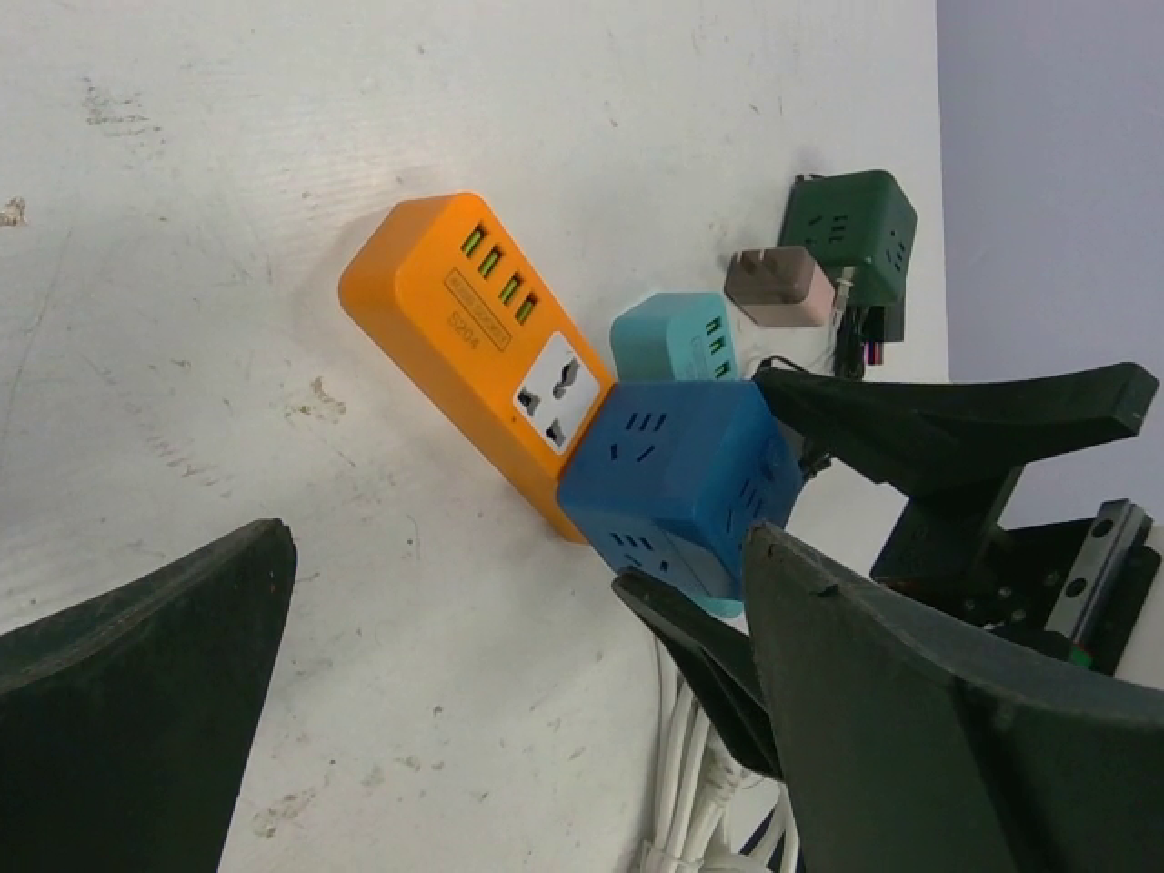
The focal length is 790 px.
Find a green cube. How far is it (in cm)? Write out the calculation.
Pixel: (848, 222)
Endpoints: (782, 222), (912, 245)
Apparent size = √((912 − 782)² + (245 − 222)²) = 132 px
True size ≈ 7.1 cm
Depth = focal length × true size ÷ apparent size = 790 × 7.1 ÷ 132 = 42.5 cm
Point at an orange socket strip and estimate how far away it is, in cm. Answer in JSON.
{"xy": [446, 295], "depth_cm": 24.9}
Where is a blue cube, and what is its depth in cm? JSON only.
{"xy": [682, 473], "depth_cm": 26.2}
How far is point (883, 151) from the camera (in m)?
0.544
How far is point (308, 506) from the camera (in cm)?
25.4
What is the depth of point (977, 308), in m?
0.717
